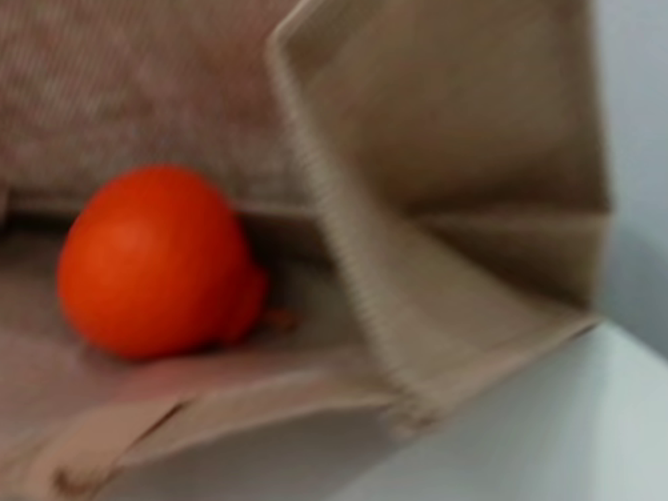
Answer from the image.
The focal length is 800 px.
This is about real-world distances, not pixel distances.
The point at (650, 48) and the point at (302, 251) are 7.1 in apart.
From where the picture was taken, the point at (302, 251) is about 14.3 in away.
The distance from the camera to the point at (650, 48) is 14.6 in.
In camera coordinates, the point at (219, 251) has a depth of 12.2 in.
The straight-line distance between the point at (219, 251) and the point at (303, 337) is 2.4 in.
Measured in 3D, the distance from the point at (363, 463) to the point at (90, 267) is 4.9 in.
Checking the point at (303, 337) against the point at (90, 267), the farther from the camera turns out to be the point at (303, 337).
